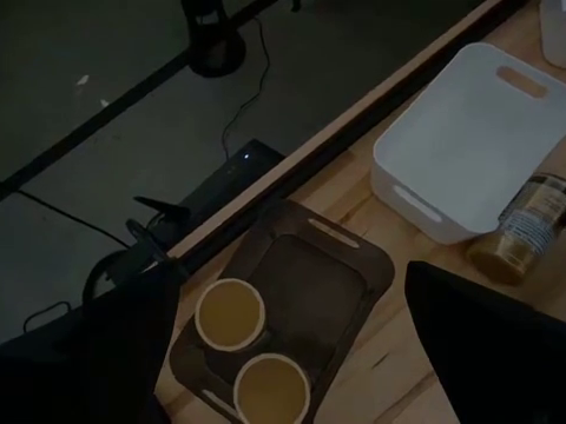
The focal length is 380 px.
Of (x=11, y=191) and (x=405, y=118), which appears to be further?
(x=11, y=191)

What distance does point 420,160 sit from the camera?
468 millimetres

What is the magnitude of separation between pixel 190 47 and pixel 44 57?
0.713 metres

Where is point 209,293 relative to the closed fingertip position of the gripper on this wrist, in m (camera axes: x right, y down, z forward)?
(-0.066, 0.048, 0.205)

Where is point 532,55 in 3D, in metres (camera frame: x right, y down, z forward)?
(0.324, -0.203, 0.512)

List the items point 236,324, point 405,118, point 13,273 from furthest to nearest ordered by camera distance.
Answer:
1. point 13,273
2. point 405,118
3. point 236,324

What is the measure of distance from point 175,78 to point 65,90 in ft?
1.604

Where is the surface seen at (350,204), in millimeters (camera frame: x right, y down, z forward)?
(79, -9, 456)

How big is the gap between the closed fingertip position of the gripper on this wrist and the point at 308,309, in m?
0.320

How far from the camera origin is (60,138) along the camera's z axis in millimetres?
1516

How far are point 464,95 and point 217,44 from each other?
52.52 inches

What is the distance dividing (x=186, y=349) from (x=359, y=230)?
0.229m

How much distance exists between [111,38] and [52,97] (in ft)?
1.237

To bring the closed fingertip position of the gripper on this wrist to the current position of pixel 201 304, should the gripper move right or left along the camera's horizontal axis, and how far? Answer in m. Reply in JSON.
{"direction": "left", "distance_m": 0.072}

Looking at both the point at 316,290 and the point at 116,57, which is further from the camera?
the point at 116,57

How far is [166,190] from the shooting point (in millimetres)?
1416

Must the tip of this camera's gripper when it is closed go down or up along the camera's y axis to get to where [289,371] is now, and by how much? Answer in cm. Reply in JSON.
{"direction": "down", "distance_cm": 10.2}

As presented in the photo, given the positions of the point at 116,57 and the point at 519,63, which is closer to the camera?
the point at 519,63

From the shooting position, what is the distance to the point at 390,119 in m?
0.490

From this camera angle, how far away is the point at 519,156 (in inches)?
17.10

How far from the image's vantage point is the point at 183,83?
5.194ft

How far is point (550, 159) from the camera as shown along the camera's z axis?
1.511ft

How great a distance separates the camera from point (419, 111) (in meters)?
0.426

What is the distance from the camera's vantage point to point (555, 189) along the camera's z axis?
0.394 metres

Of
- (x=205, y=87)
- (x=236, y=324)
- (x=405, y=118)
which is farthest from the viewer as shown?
(x=205, y=87)

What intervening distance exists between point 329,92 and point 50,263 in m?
1.241

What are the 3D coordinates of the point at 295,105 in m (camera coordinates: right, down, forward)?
(0.047, -0.422, 1.520)
